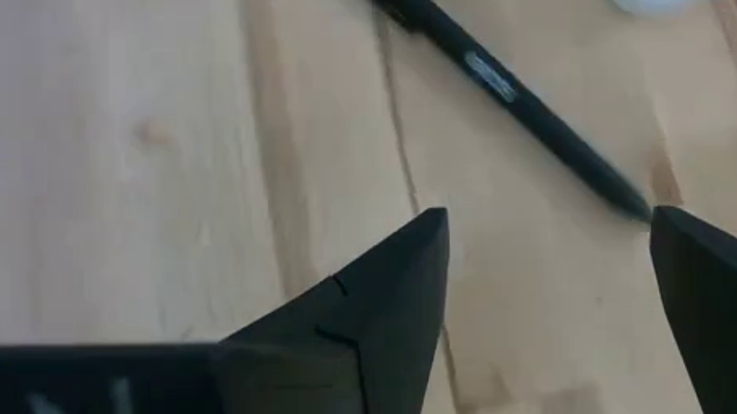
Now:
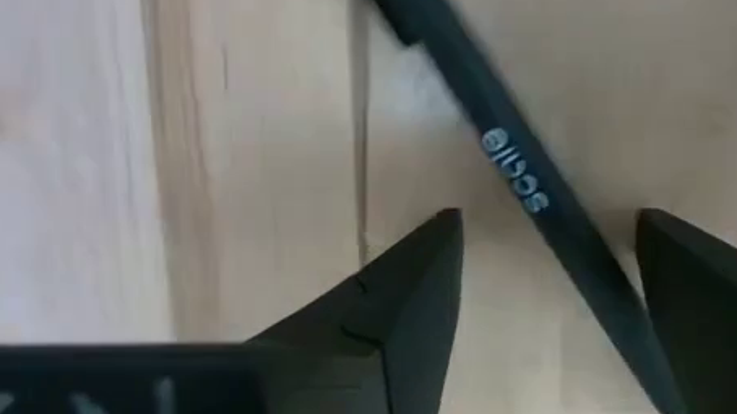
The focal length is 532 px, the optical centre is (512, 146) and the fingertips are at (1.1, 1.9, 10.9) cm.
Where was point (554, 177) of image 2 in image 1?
[515, 81]
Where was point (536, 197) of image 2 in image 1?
[508, 89]
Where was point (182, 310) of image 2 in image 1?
[285, 260]
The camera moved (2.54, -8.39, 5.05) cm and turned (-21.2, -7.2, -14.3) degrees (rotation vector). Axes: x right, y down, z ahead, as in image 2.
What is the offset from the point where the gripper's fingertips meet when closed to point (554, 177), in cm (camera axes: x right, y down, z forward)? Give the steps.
Same point in image 1: (515, 81)
Lens distortion: small
Corrected for the turn = (515, 81) rotated by (21.2, 7.2, 14.3) degrees = (632, -126)
Shift in y = -126 - 177 = -303 px
Pixels from centre = -126 - 146 = -272 px
Depth = (focal length * move down - pixels from centre * move ahead) / shift = (532 * (-8.39) - (-272) * 5.05) / (-303) = (-4463.48 - (-1373.6)) / (-303) = -3089.88 / (-303) = 10.2 cm
Right of the camera = (x - centre x) * depth / focal length = (554 - 512) * 10.2 / 532 = 0.8 cm
Down from the camera = (y - centre y) * depth / focal length = (177 - 146) * 10.2 / 532 = 0.6 cm
Offset = (right, down, depth) - fingertips = (0.8, 0.6, 10.2) - (1.1, 1.9, 10.9) = (-0.3, -1.3, -0.7) cm
Between the fingers? maybe
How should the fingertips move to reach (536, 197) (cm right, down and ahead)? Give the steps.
Same point in image 1: (508, 89)
Lens distortion: small
Corrected for the turn = (508, 89) rotated by (21.2, 7.2, 14.3) degrees = (622, -118)
Shift in y = -118 - 197 = -315 px
Pixels from centre = -118 - 146 = -264 px
Depth = (focal length * move down - pixels from centre * move ahead) / shift = (532 * (-8.39) - (-264) * 5.05) / (-315) = (-4463.48 - (-1333.2)) / (-315) = -3130.28 / (-315) = 9.9 cm
Right of the camera = (x - centre x) * depth / focal length = (536 - 512) * 9.9 / 532 = 0.4 cm
Down from the camera = (y - centre y) * depth / focal length = (197 - 146) * 9.9 / 532 = 0.9 cm
Offset = (right, down, depth) - fingertips = (0.4, 0.9, 9.9) - (1.1, 1.9, 10.9) = (-0.7, -1.0, -1.0) cm
Between the fingers? maybe
